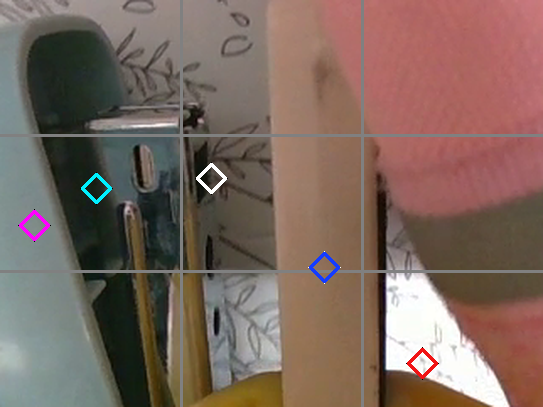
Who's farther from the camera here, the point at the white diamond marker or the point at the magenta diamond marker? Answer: The point at the white diamond marker is more distant.
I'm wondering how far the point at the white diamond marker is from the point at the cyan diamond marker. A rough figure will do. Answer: About 3 cm.
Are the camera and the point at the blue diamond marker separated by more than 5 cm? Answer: Yes
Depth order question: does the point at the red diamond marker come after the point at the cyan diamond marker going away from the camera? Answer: Yes
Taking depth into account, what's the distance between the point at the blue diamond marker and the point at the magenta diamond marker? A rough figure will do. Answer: About 4 cm.
